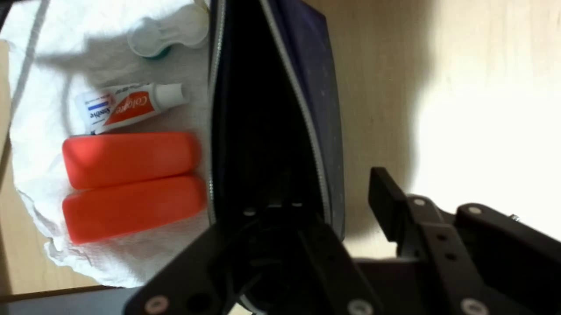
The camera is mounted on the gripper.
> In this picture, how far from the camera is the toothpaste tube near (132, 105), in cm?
24.9 centimeters
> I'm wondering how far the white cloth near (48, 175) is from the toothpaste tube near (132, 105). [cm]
9.8 centimeters
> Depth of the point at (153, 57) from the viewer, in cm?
25.8 centimeters
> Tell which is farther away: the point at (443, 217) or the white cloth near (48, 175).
the white cloth near (48, 175)
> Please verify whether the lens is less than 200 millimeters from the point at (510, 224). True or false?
true
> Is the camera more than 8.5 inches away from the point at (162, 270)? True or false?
false
